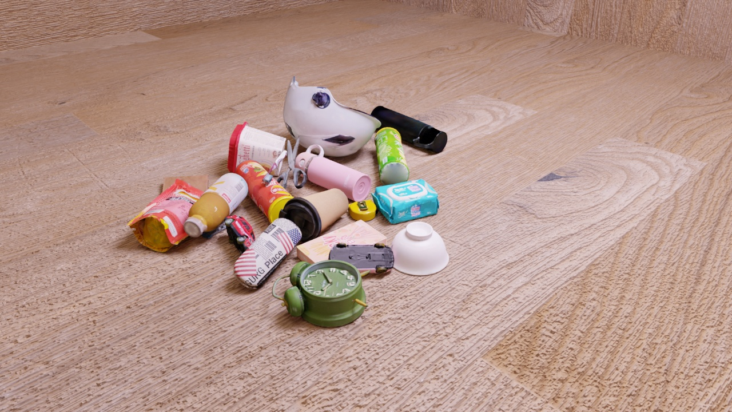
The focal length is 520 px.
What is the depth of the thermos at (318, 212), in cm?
106.2
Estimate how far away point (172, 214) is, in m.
1.046
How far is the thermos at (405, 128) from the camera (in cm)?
145.4
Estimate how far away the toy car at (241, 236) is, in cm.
100.9
